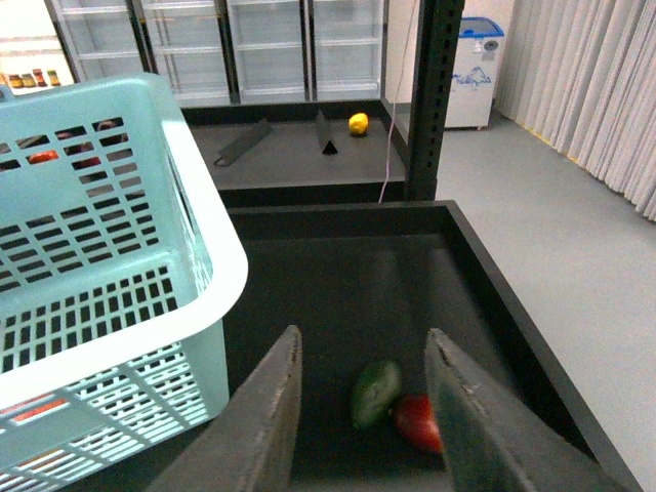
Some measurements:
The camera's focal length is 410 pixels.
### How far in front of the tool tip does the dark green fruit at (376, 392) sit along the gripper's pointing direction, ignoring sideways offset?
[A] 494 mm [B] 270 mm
B

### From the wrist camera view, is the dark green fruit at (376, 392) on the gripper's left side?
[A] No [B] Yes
A

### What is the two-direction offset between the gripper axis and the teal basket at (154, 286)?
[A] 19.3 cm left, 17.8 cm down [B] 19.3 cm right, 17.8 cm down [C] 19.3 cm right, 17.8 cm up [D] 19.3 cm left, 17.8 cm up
A

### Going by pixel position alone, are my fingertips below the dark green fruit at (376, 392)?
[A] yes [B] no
B

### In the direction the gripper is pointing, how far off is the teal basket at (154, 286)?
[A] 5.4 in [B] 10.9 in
B

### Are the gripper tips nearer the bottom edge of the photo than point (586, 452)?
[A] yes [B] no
B

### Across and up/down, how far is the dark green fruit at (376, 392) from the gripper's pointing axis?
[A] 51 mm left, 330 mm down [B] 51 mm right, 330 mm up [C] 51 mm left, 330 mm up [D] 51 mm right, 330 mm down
D

